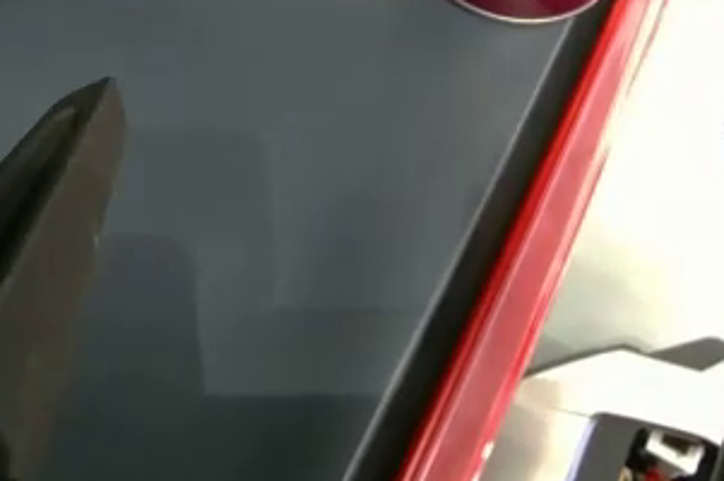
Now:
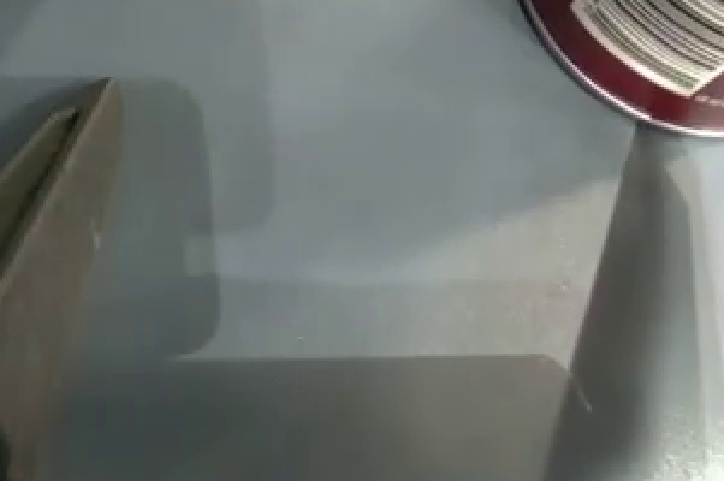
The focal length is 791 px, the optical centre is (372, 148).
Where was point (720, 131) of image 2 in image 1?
[517, 18]
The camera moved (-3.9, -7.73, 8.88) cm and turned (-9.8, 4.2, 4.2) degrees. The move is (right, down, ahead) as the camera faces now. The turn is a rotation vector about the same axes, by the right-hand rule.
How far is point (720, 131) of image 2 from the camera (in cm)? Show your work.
In image 1: (517, 18)
Lens distortion: small
Corrected for the turn = (517, 18) rotated by (9.8, -4.2, -4.2) degrees = (448, -133)
Shift in x = 448 - 720 = -272 px
Pixels from centre = 448 - 372 = 76 px
Depth = (focal length × move right - pixels from centre × move ahead) / shift = (791 × (-3.9) - 76 × 8.88) / (-272) = (-3084.9 - 674.88) / (-272) = -3759.78 / (-272) = 13.8 cm
